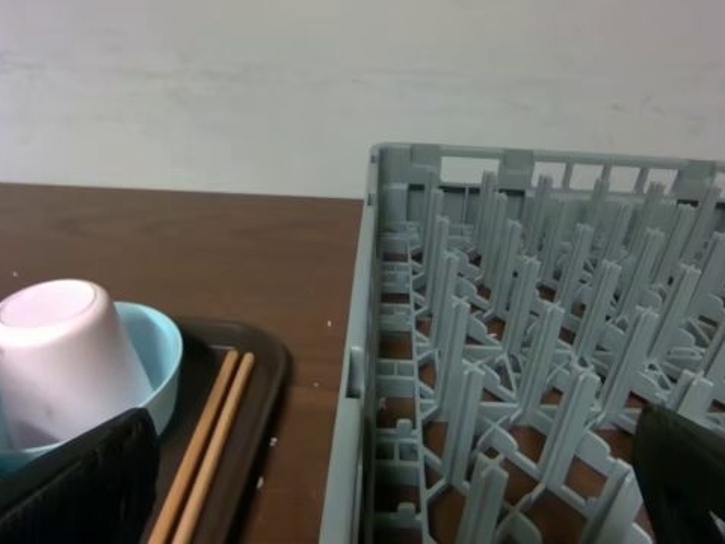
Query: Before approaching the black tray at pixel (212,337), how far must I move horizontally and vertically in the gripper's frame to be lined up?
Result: Move 0.130 meters to the left and 0.128 meters down.
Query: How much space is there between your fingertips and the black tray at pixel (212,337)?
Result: Around 0.302 meters, I'd say.
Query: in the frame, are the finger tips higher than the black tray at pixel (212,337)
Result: No.
